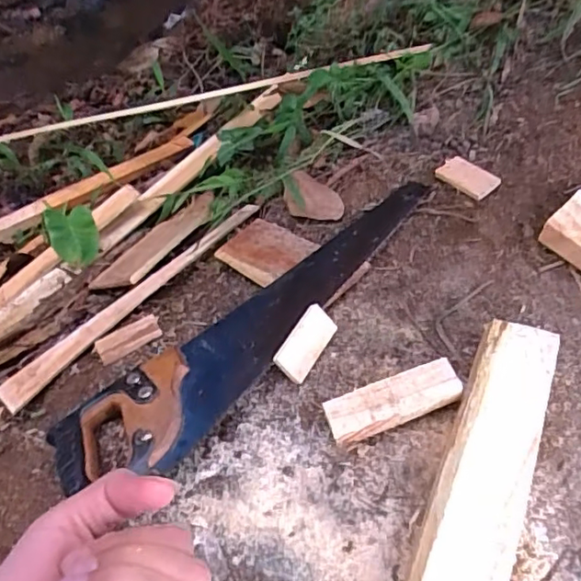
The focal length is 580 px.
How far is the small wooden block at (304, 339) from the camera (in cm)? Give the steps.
Opposite edges: (326, 313), (284, 374)
True span ≈ 7.2 cm
Span in pixels = √((326 − 284)² + (374 − 313)²) = 74 px
Depth = focal length × true span / span in pixels = 580 × 7.2 / 74 = 56.4 cm
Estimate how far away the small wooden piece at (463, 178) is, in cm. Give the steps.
Opposite edges: (443, 164), (492, 192)
True span ≈ 6.9 cm
Span in pixels = √((492 − 443)² + (192 − 164)²) = 56 px
Depth = focal length × true span / span in pixels = 580 × 6.9 / 56 = 71.5 cm
